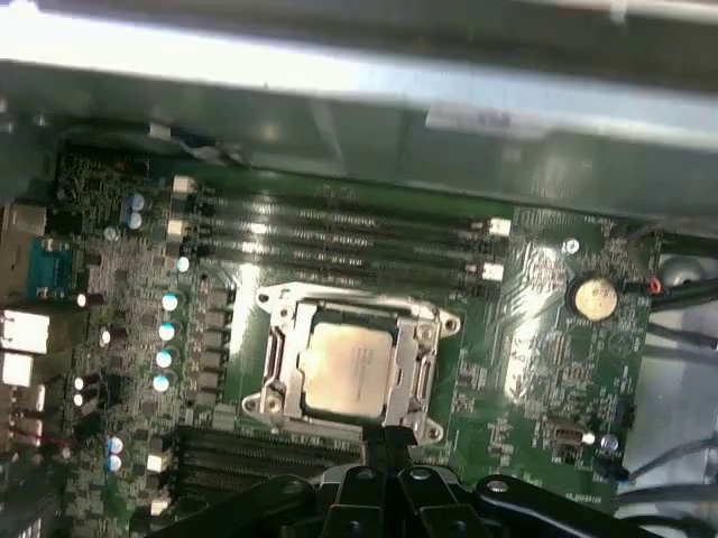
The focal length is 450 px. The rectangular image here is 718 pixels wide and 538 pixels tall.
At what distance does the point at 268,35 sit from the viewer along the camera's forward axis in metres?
0.07

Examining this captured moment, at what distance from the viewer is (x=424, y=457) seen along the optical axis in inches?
8.95

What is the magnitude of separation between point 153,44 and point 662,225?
0.722ft

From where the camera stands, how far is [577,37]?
6.8 cm

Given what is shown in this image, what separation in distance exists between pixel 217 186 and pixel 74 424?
0.14 meters

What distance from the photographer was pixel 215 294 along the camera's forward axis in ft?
0.72

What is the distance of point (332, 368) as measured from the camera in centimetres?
21.9

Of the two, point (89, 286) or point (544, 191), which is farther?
point (89, 286)

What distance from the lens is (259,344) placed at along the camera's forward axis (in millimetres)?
227

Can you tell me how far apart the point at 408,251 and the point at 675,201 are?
0.11 metres

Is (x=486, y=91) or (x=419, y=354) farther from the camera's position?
(x=419, y=354)

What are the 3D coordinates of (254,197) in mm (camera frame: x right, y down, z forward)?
(-52, -39, 222)

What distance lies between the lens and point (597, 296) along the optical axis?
0.701 ft

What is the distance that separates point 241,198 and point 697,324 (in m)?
0.25

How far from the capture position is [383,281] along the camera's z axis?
22.2 cm

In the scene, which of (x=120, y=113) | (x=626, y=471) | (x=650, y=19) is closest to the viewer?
(x=650, y=19)

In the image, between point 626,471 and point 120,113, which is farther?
point 626,471

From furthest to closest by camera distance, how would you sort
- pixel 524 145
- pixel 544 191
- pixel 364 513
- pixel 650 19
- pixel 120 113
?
1. pixel 544 191
2. pixel 120 113
3. pixel 524 145
4. pixel 364 513
5. pixel 650 19

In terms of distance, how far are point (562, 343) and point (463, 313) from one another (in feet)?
0.17

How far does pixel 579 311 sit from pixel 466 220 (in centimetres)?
7.0

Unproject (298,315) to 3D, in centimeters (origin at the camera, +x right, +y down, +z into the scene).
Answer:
(-2.9, 2.0, 21.9)

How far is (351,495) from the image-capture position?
0.10 m

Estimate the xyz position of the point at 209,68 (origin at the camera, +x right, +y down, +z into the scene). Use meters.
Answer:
(-0.024, -0.034, 0.072)
